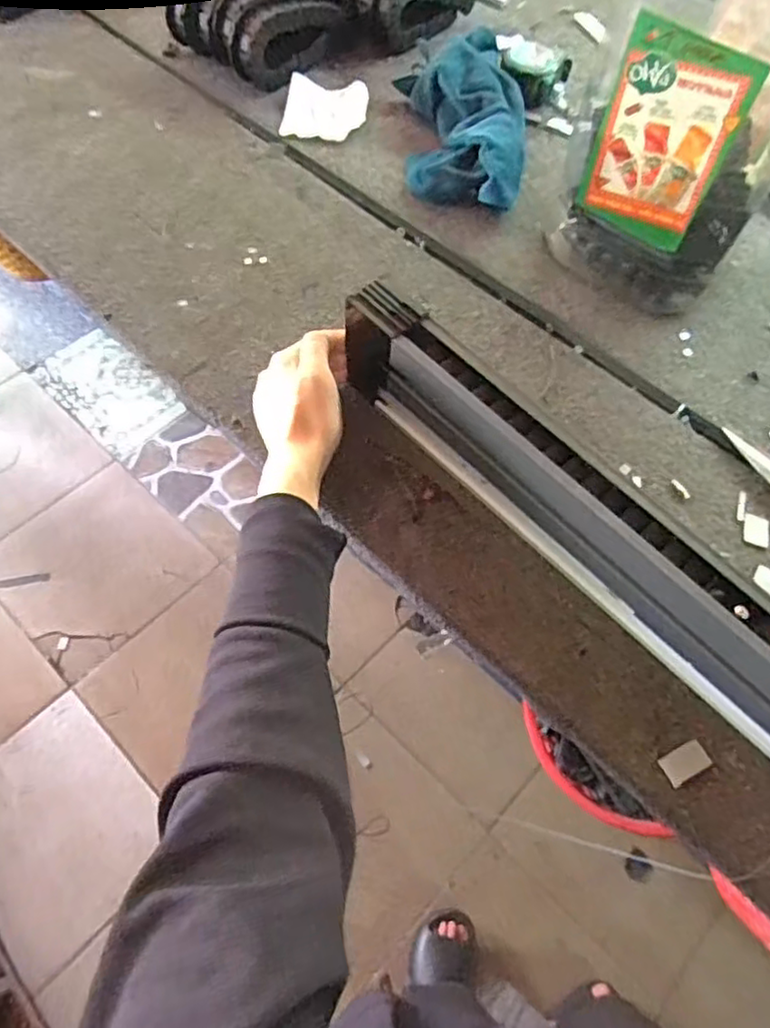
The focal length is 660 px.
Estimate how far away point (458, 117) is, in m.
0.63
